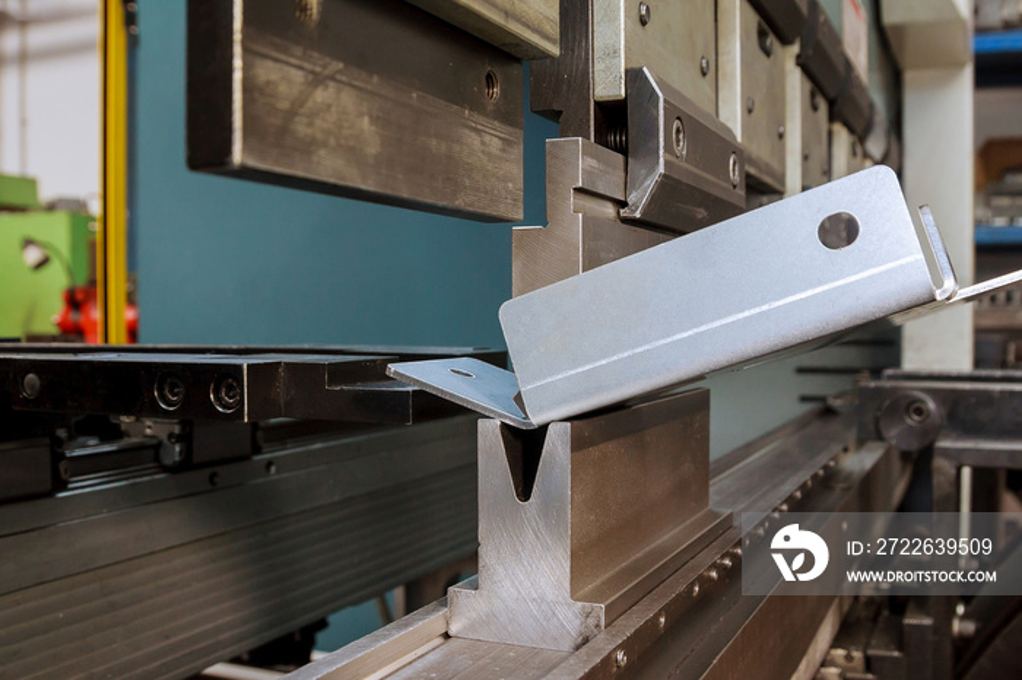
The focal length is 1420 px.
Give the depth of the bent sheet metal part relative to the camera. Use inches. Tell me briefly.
It's roughly 21.8 inches from the lens.
